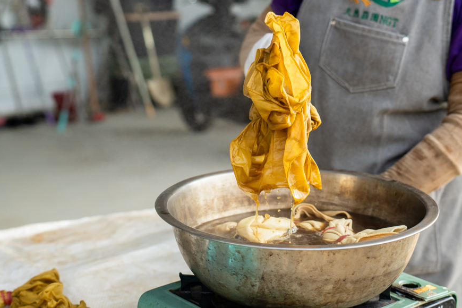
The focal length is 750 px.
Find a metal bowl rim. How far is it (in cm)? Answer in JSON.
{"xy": [206, 235], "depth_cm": 97.4}
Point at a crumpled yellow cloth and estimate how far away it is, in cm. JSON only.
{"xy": [277, 118], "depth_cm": 104.6}
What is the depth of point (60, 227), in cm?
148.4
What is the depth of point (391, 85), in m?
1.403
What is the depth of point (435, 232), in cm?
144.4
